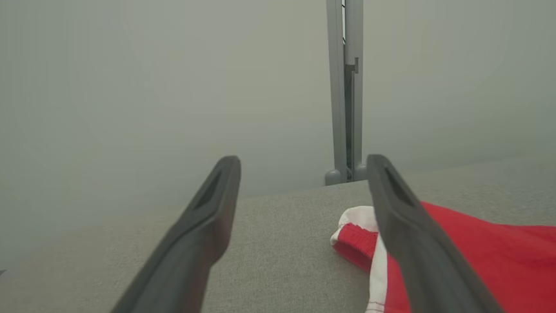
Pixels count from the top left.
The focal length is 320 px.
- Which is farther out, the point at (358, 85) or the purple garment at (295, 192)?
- Not in the image
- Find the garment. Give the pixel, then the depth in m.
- (540, 270), 0.232 metres
